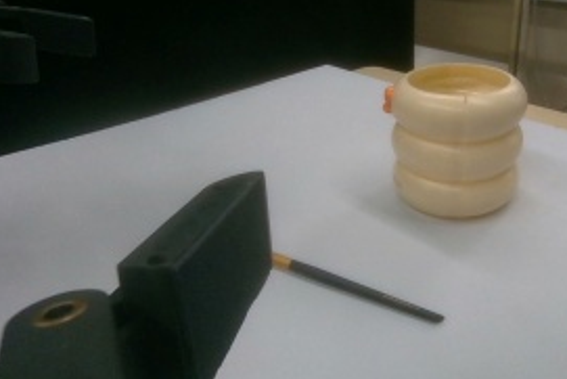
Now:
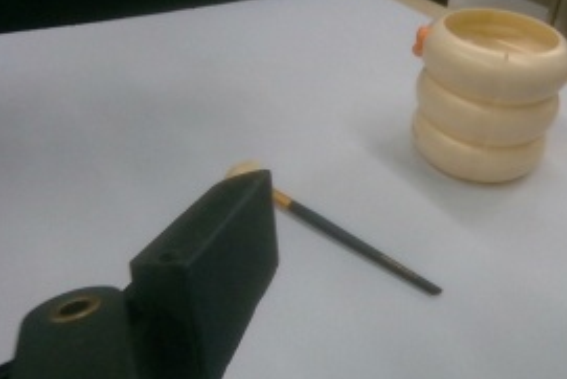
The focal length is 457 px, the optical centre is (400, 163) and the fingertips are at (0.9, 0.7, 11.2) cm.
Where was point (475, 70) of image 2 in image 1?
[441, 115]
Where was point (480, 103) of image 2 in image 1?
[450, 144]
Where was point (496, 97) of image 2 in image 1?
[463, 136]
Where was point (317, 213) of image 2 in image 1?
[315, 267]
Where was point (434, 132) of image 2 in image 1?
[414, 179]
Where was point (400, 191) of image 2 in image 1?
[391, 237]
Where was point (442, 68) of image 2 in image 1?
[411, 118]
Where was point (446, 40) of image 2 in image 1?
[411, 94]
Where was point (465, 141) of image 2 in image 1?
[443, 181]
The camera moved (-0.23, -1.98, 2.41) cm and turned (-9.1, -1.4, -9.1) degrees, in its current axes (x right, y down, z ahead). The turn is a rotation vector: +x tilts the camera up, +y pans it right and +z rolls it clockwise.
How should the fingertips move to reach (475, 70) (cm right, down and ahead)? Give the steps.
Match in image 1: (441, 115)
Lens distortion: small
With the camera's turn undone = (441, 115) rotated by (9.1, 1.4, 9.1) degrees = (467, 48)
Parallax in y = 48 - 70 = -22 px
Pixels from centre = 48 - 163 = -115 px
Depth = (focal length * move down - pixels from centre * move ahead) / parallax = (457 * (-1.98) - (-115) * 2.41) / (-22) = (-904.86 - (-277.15)) / (-22) = -627.71 / (-22) = 28.5 cm
Right of the camera = (x - centre x) * depth / focal length = (475 - 400) * 28.5 / 457 = 4.7 cm
Down from the camera = (y - centre y) * depth / focal length = (70 - 163) * 28.5 / 457 = -5.8 cm
From the fingertips = (right, down, depth) - fingertips = (4.7, -5.8, 28.5) - (0.9, 0.7, 11.2) = (3.8, -6.5, 17.3) cm
Would the fingertips close on that exact spot? no
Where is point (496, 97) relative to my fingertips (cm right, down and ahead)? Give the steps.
Match in image 1: (463, 136)
Lens distortion: small
With the camera's turn undone = (463, 136) rotated by (9.1, 1.4, 9.1) degrees = (485, 73)
Parallax in y = 73 - 97 = -24 px
Pixels from centre = 73 - 163 = -90 px
Depth = (focal length * move down - pixels from centre * move ahead) / parallax = (457 * (-1.98) - (-90) * 2.41) / (-24) = (-904.86 - (-216.9)) / (-24) = -687.96 / (-24) = 28.7 cm
Right of the camera = (x - centre x) * depth / focal length = (496 - 400) * 28.7 / 457 = 6.0 cm
Down from the camera = (y - centre y) * depth / focal length = (97 - 163) * 28.7 / 457 = -4.1 cm
From the fingertips = (right, down, depth) - fingertips = (6.0, -4.1, 28.7) - (0.9, 0.7, 11.2) = (5.1, -4.8, 17.5) cm
Would the fingertips close on that exact spot? no
